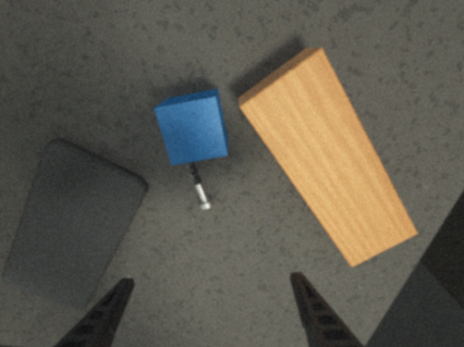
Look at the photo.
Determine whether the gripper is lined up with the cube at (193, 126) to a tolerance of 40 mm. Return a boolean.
false

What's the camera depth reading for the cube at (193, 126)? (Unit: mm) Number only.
154

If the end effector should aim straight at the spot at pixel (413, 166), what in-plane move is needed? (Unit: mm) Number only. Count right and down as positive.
[+148, -13]

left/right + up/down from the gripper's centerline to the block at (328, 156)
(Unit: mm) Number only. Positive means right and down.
[+68, -35]

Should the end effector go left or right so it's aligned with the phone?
left

